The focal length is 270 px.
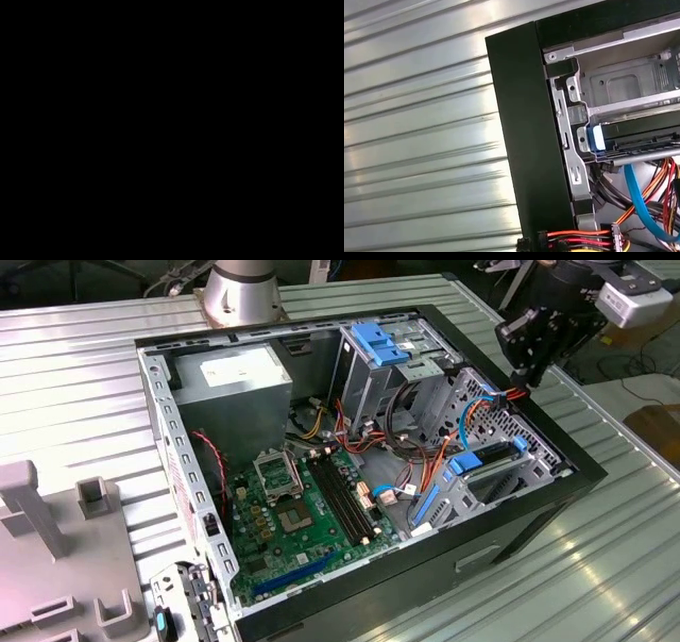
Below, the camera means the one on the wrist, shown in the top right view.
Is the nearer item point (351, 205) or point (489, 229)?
point (489, 229)

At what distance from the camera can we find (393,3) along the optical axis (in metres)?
0.411

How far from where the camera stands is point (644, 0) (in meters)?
0.159

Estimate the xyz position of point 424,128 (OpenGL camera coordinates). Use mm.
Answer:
(-126, -3, -389)

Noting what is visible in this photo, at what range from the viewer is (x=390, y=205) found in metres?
0.398

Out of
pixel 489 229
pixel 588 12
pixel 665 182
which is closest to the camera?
pixel 588 12

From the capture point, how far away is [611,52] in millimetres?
269

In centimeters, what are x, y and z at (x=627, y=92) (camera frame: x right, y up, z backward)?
(13.8, 3.9, -31.8)

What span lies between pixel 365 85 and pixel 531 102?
34.4 cm

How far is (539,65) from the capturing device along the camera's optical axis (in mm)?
174

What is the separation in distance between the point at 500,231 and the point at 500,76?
0.249m

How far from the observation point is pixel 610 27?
0.164 metres

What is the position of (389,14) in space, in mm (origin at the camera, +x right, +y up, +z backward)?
(-183, 168, -412)

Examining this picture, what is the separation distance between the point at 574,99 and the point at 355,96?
372 millimetres

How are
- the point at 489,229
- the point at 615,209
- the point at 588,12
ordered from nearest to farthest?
the point at 588,12
the point at 615,209
the point at 489,229

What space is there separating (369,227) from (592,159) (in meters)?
0.378

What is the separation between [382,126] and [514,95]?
304mm

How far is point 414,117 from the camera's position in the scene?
39.4 centimetres

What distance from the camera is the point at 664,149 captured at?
0.178 m

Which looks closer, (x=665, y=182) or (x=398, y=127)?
(x=665, y=182)

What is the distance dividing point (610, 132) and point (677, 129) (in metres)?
0.042

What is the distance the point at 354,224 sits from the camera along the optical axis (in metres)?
0.414

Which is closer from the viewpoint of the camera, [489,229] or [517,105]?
[517,105]
